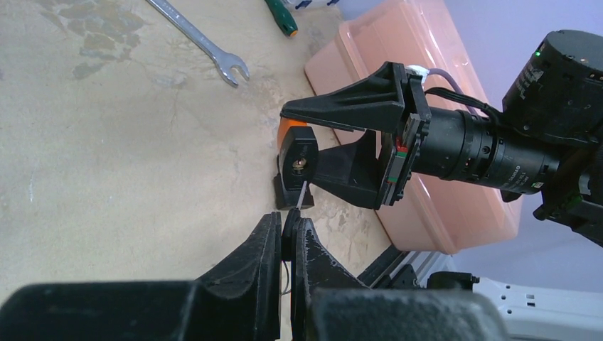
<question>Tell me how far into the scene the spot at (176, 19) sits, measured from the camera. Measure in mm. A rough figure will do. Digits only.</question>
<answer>394</answer>
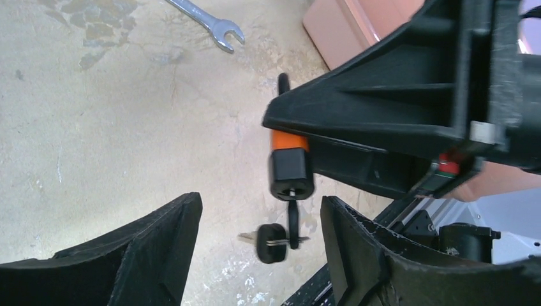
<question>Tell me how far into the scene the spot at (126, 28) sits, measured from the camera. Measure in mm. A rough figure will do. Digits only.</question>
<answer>334</answer>
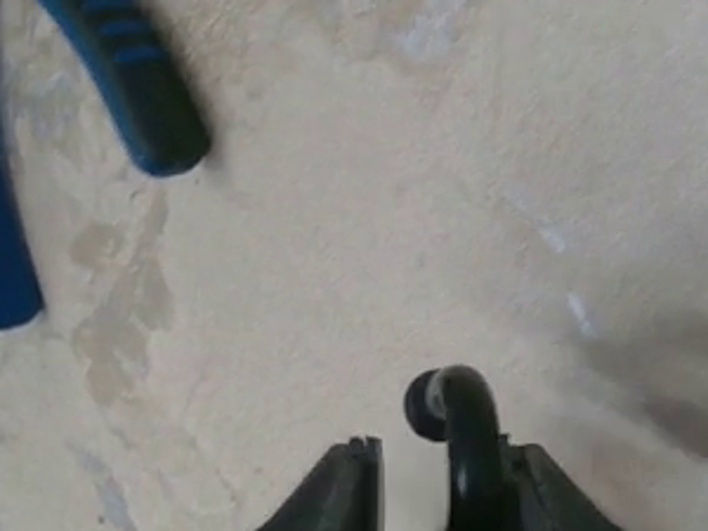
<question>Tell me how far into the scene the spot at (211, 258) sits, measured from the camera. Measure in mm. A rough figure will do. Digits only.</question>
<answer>238</answer>
